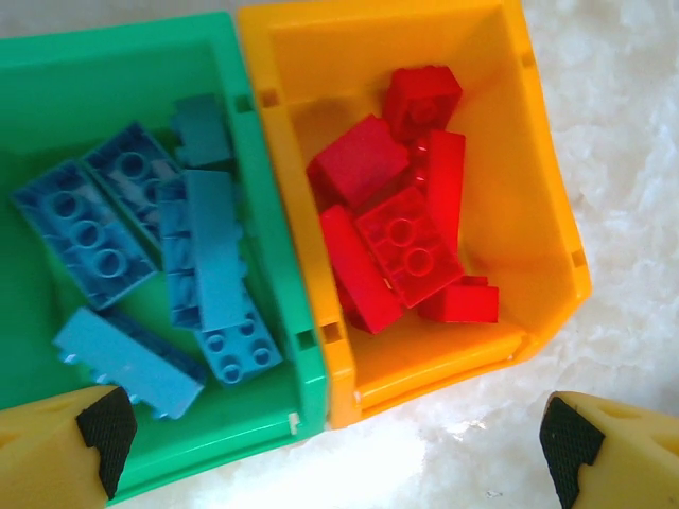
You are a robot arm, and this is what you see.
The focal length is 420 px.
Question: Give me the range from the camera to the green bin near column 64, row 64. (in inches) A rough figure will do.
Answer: approximately 6 inches

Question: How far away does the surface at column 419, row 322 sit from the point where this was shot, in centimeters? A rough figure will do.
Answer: approximately 23 centimeters

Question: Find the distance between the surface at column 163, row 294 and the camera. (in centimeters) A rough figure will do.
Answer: approximately 21 centimeters

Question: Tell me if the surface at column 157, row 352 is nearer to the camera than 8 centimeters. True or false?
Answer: false

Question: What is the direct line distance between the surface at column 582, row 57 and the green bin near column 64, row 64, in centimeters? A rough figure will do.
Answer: approximately 30 centimeters

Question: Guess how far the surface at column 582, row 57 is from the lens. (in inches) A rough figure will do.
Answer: approximately 11 inches

